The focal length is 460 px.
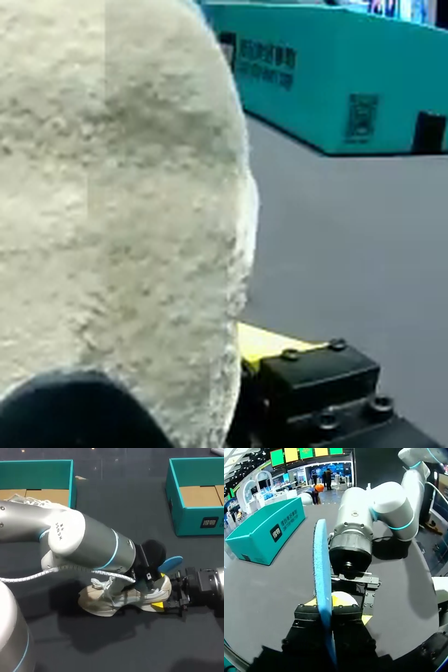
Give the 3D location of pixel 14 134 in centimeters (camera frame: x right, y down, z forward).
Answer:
(-2.5, -1.1, 5.1)

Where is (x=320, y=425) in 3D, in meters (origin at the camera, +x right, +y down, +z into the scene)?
(0.020, 0.035, 0.076)

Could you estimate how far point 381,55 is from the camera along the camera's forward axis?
0.427 m

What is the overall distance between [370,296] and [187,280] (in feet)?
0.611

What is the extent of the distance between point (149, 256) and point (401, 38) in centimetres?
45.7

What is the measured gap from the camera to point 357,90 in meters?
0.433

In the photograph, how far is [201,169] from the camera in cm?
6.4

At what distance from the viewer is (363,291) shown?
23.1 cm

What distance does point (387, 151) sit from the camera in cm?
48.2

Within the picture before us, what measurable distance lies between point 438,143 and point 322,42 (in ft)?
0.654

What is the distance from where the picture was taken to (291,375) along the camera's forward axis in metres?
0.085

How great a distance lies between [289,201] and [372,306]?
12.8cm

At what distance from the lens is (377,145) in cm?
47.0

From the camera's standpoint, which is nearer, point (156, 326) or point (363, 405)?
point (156, 326)

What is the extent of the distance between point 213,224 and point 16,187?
0.090ft

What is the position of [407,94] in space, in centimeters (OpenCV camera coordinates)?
(20.8, -12.3, 46.2)

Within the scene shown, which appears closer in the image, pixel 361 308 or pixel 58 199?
pixel 58 199

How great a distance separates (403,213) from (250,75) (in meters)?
0.317

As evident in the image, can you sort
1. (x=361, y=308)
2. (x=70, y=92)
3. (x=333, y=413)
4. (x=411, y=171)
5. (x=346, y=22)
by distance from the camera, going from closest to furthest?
(x=70, y=92) < (x=333, y=413) < (x=361, y=308) < (x=346, y=22) < (x=411, y=171)

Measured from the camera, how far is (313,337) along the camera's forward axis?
19.2cm

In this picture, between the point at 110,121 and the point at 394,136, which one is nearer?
the point at 110,121

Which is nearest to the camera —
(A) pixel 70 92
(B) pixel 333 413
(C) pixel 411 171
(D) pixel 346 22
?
(A) pixel 70 92

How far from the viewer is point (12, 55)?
0.049 metres
